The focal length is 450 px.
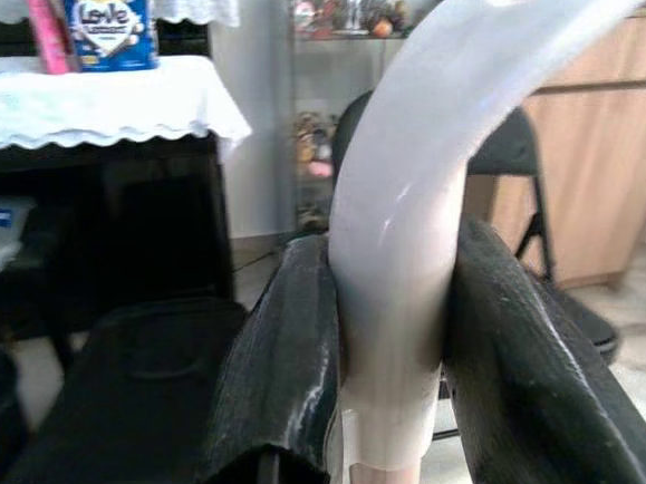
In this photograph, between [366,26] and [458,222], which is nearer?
[458,222]

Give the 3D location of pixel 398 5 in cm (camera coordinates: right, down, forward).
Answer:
(21.4, -66.9, 127.6)

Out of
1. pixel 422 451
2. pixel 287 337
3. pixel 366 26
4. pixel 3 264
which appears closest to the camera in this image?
pixel 287 337

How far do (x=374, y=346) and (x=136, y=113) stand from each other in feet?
2.865

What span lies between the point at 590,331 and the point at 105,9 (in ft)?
3.325

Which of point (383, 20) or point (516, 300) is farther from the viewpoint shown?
point (383, 20)

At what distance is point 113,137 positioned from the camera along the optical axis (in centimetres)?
83.4

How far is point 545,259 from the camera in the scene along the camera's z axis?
95.5cm

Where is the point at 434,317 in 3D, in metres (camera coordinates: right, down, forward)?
(0.019, 0.013, 0.076)

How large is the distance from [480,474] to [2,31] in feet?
4.062

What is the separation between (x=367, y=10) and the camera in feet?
4.106

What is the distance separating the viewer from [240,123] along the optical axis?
91.9cm

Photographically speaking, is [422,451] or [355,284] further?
[422,451]

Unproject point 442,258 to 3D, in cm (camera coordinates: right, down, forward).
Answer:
(1.9, 0.3, 7.0)

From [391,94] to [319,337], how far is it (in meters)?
0.037

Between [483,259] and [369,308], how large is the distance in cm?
2.0

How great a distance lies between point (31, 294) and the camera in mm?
882

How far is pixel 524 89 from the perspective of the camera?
62mm

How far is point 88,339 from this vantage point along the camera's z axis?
0.977 metres

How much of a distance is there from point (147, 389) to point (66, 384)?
0.565ft

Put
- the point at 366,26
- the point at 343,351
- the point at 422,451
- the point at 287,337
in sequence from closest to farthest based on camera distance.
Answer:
1. the point at 287,337
2. the point at 343,351
3. the point at 422,451
4. the point at 366,26

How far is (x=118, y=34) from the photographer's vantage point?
0.841 m

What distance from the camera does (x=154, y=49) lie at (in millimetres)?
891
